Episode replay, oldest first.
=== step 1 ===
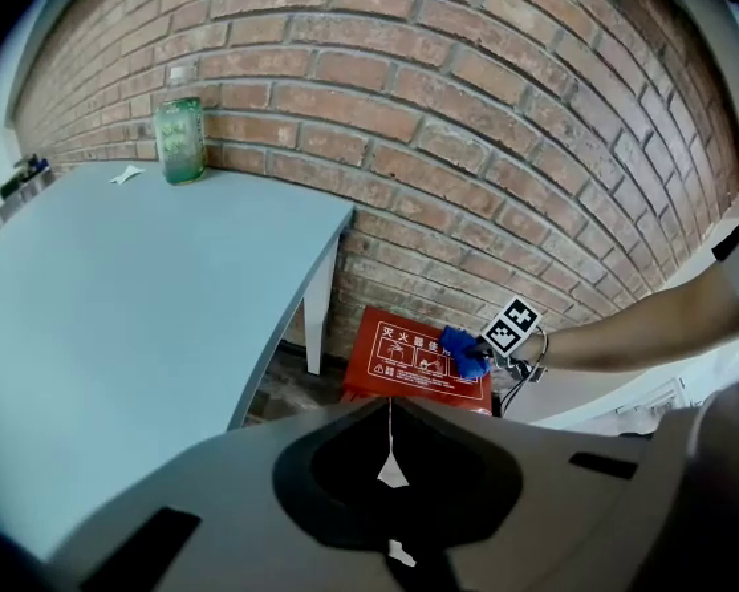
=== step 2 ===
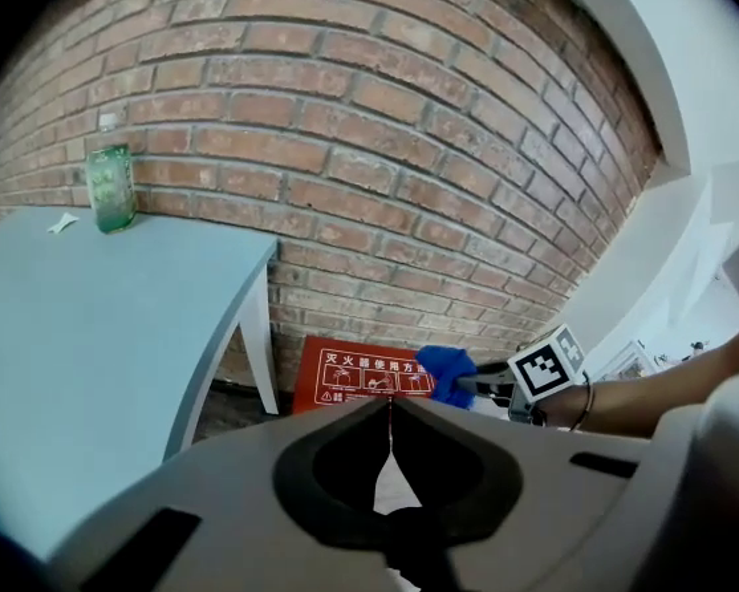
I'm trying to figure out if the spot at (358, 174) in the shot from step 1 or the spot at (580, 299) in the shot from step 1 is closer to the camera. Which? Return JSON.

{"value": "spot at (358, 174) in the shot from step 1"}

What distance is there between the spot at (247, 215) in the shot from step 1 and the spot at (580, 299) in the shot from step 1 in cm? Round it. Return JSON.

{"value_cm": 77}

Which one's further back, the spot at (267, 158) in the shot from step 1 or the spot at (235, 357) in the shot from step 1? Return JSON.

{"value": "spot at (267, 158) in the shot from step 1"}

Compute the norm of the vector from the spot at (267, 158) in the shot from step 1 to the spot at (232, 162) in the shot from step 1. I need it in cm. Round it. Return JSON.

{"value_cm": 9}

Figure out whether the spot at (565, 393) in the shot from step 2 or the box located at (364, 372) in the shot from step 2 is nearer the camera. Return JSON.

{"value": "spot at (565, 393) in the shot from step 2"}

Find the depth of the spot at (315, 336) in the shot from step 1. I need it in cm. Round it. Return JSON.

{"value_cm": 60}

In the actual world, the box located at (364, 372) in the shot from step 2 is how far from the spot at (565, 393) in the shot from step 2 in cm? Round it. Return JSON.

{"value_cm": 39}

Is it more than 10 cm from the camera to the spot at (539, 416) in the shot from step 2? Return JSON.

{"value": true}

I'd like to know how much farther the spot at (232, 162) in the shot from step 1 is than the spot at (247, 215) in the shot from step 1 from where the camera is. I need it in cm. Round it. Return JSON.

{"value_cm": 7}

